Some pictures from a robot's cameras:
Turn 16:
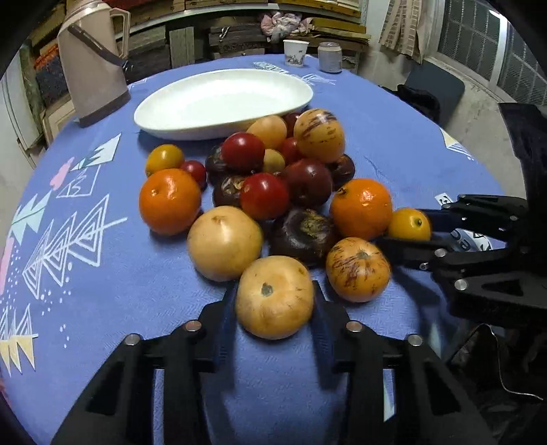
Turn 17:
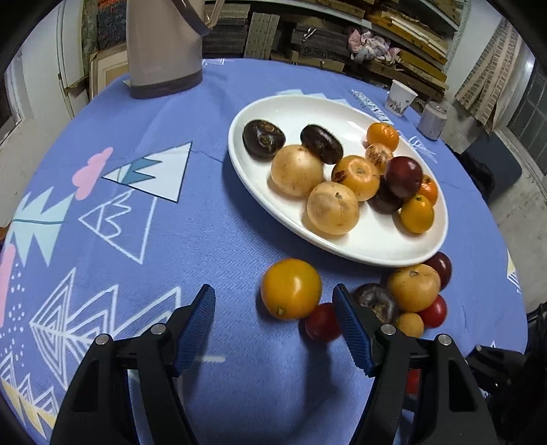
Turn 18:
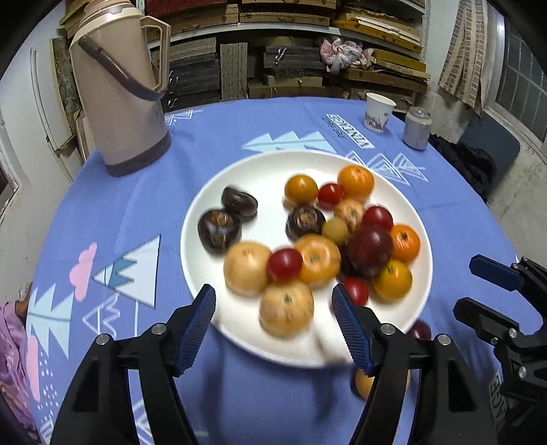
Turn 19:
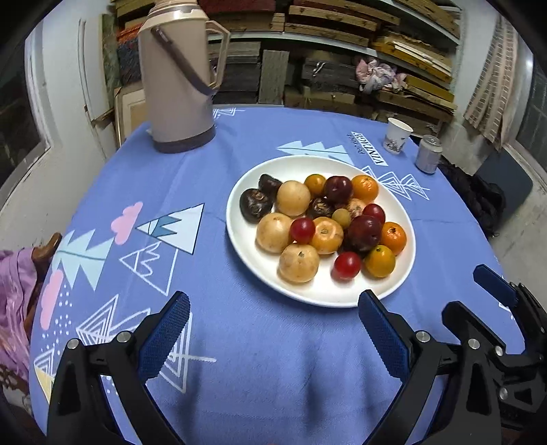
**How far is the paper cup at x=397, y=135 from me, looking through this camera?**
432mm

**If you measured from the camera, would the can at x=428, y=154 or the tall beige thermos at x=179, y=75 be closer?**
the tall beige thermos

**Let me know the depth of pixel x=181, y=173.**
356mm

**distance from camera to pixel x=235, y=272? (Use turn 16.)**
114mm

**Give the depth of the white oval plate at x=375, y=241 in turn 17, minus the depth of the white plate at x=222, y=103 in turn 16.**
-100mm

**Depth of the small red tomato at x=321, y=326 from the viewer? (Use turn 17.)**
116mm

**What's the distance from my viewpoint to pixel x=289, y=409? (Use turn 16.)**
85mm

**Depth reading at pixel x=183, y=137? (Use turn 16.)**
187mm

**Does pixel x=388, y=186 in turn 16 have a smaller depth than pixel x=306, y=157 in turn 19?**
yep

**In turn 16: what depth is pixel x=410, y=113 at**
326mm

